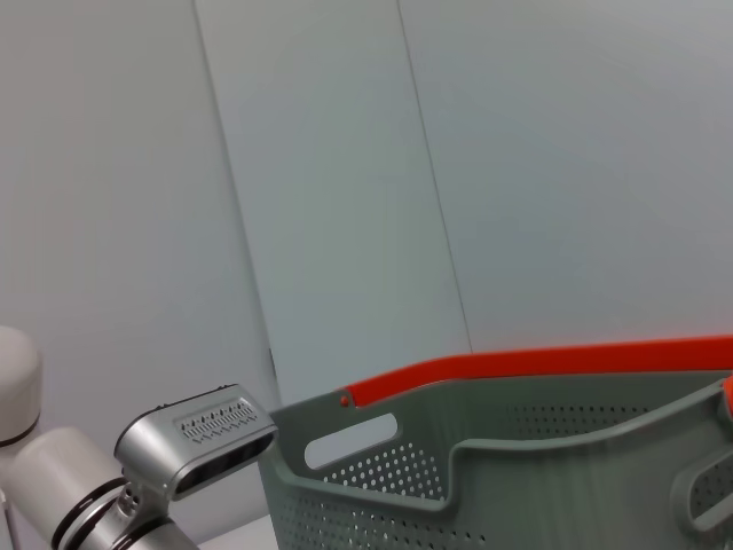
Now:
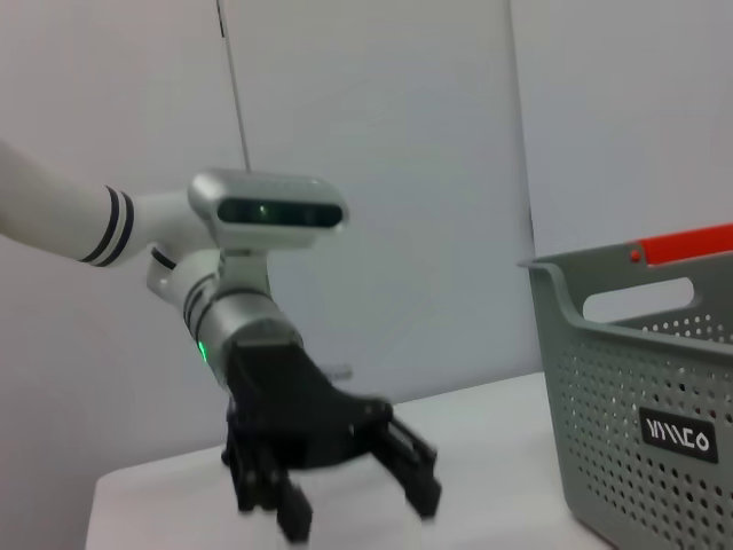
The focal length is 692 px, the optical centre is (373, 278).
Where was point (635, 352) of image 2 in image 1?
[332, 503]
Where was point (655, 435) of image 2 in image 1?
out of view
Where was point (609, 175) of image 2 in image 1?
[330, 320]
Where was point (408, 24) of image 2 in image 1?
[135, 191]
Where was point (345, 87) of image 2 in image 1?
[73, 252]
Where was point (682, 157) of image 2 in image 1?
[381, 305]
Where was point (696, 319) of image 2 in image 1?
[401, 448]
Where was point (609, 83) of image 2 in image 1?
[320, 242]
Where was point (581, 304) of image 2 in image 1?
[301, 452]
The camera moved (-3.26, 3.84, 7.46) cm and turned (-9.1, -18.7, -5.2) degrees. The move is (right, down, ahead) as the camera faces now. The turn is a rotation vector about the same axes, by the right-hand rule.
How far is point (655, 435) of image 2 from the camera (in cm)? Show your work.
Same point in image 1: out of view, so can't triangulate
Depth ≈ 39.9 cm
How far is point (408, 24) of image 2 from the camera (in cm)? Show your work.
Same point in image 1: (135, 191)
Lens distortion: small
Corrected for the turn = (135, 191) rotated by (9.1, 18.7, 5.2) degrees = (379, 72)
Parallax in y = 72 − 24 = 48 px
Pixels from centre = 72 − 278 = -206 px
Depth = (focal length × move down − pixels from centre × move ahead) / parallax = (692 × 3.84 − (-206) × 7.46) / 48 = (2657.28 − (-1536.76)) / 48 = 4194.04 / 48 = 87.4 cm
